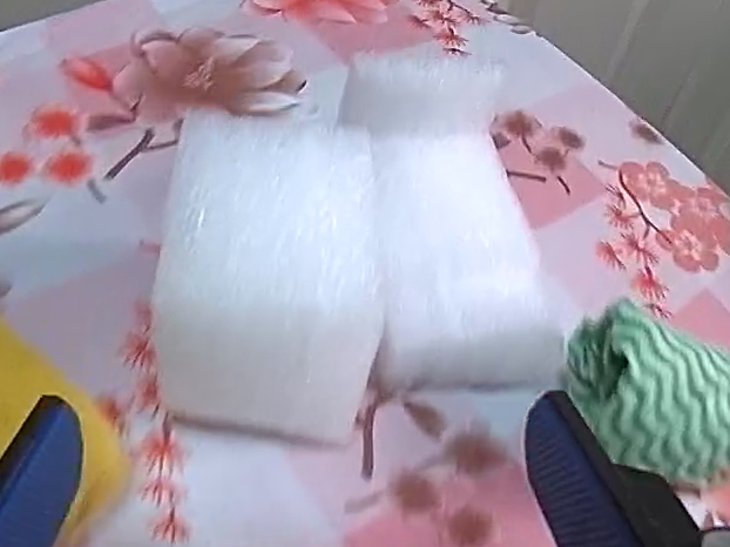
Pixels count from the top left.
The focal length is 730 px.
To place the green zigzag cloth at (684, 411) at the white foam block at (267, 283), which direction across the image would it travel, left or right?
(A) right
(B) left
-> B
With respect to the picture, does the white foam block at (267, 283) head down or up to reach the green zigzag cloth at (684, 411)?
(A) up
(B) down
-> B
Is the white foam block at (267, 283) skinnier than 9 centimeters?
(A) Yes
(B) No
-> A
